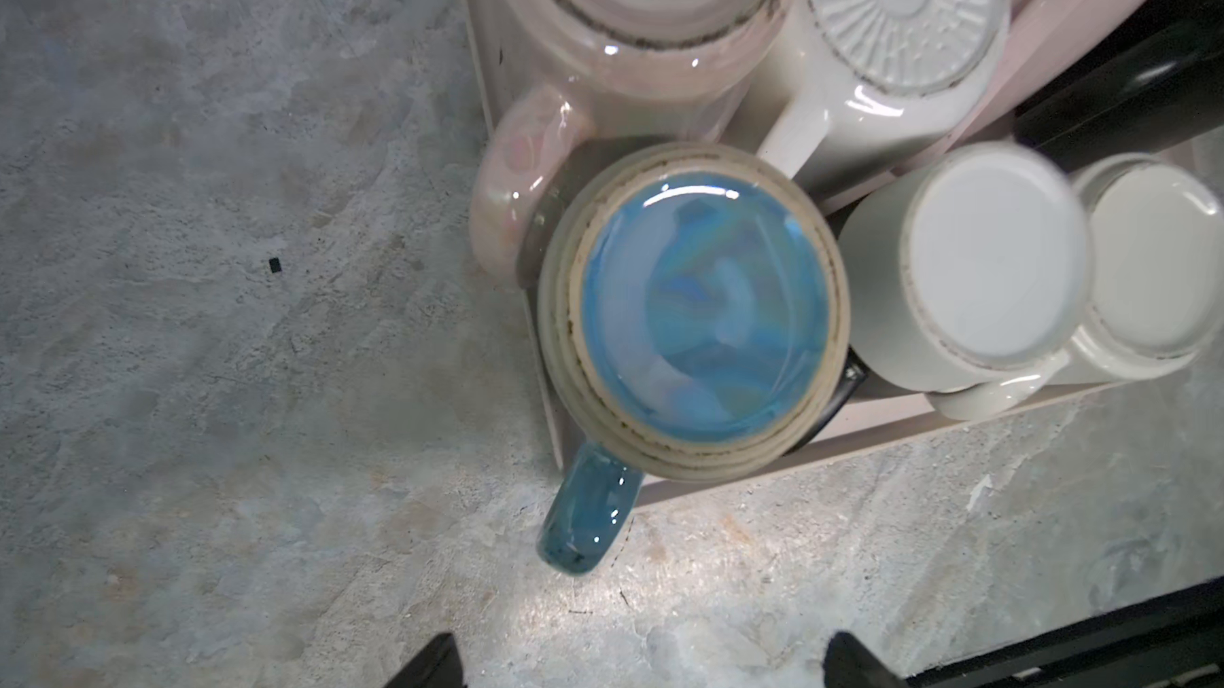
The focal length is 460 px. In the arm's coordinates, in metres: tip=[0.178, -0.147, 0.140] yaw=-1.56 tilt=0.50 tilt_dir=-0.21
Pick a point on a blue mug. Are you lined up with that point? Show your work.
Blue mug: pixel (703, 306)
Where the gripper would land: (604, 509)
Error right in the picture ≈ 0.019 m
Error up in the picture ≈ 0.072 m
Picture right, in the arm's axes = (cos(yaw), sin(yaw)) = (cos(-1.56), sin(-1.56)) = (0.011, -1.000)
Picture up, in the arm's axes = (-sin(yaw), cos(yaw)) = (1.000, 0.011)
Move = error right * picture right + error up * picture up = 0.019 * (0.011, -1.000) + 0.072 * (1.000, 0.011) = (0.072, -0.018) m
Target = tip + move = (0.178, -0.147) + (0.072, -0.018) = (0.250, -0.165) m
Length of the move = sqrt(0.072^2 + (-0.018)^2) = 0.074 m
Lined up (within 0.02 m)? 0.074 >= 0.02, so no
